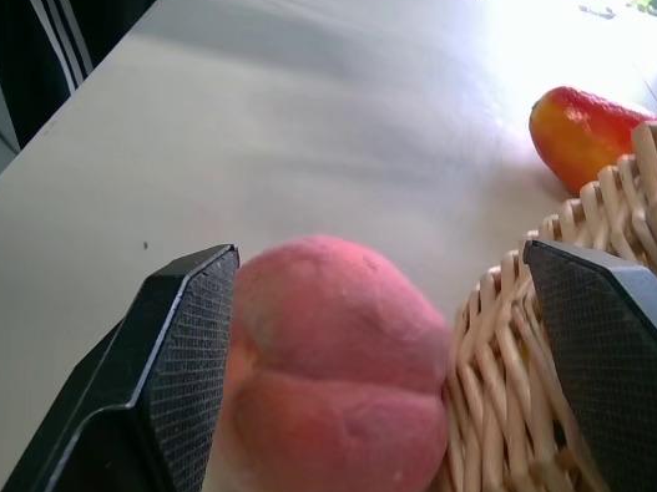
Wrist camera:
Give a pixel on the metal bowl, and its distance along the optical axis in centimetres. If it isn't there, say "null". null
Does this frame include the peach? Yes.
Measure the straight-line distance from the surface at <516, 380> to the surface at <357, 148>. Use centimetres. 17.0 centimetres.
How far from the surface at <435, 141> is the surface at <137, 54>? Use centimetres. 17.3 centimetres.
